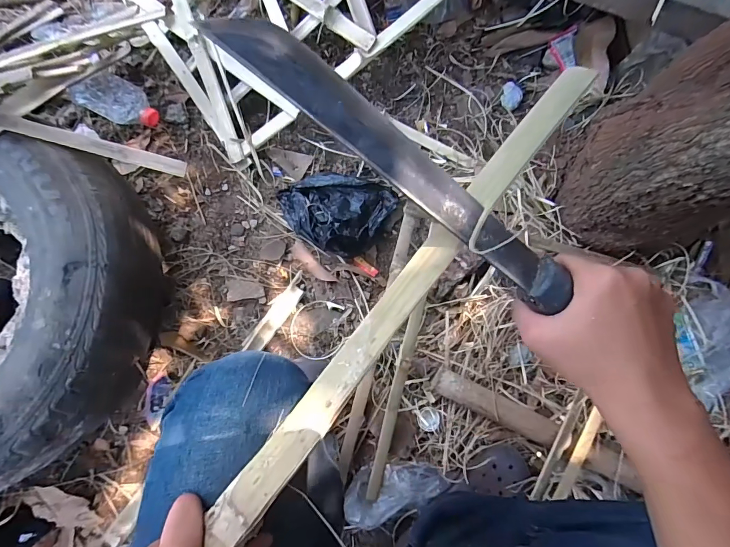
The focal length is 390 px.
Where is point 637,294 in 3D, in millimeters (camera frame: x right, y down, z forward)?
(175, 14, 249)

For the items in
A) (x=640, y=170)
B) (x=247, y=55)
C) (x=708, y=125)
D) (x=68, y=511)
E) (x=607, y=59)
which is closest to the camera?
(x=247, y=55)

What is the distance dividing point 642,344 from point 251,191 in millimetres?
692

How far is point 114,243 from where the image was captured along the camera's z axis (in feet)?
1.795

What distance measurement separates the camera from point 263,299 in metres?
0.728

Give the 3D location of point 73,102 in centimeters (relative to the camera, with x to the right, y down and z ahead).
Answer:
(-59.8, -35.1, 78.5)

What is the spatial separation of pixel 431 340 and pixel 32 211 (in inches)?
25.97

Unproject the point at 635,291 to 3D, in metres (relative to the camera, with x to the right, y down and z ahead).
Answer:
(0.173, 0.011, 0.249)

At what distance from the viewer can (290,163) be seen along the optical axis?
0.788 m

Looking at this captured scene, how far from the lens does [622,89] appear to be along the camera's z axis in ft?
2.549

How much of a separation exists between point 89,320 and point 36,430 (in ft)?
0.480

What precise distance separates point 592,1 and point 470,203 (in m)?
0.657

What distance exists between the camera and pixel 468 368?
697mm

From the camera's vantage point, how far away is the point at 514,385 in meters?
0.691

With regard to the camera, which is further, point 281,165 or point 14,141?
point 281,165

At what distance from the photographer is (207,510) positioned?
0.238m

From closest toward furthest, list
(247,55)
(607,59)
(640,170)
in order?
(247,55)
(640,170)
(607,59)

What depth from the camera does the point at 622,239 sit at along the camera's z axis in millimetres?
676

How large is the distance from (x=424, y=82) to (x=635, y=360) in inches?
29.26

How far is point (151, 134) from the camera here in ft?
2.599

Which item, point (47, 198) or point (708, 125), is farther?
point (47, 198)

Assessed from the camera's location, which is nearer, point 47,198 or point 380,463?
point 47,198

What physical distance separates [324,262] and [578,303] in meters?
0.537
